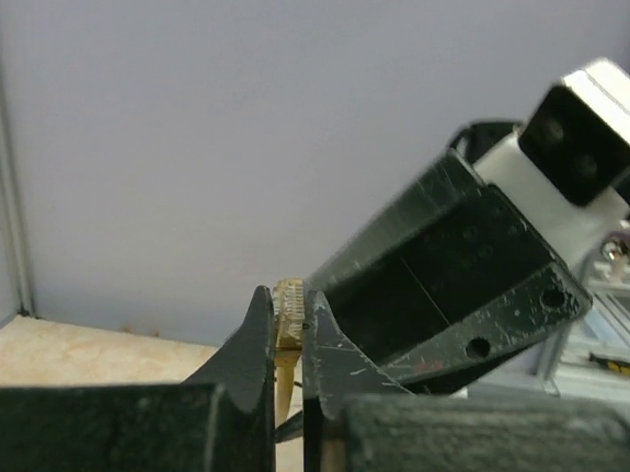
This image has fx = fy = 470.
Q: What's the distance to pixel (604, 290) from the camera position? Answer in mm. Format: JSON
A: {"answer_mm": 1242}
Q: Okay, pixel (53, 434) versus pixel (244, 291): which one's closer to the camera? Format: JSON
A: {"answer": "pixel (53, 434)"}
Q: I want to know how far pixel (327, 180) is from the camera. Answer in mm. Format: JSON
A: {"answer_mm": 802}
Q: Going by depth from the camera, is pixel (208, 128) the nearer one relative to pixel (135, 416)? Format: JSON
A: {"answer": false}
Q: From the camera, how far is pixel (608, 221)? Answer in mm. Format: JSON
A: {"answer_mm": 194}
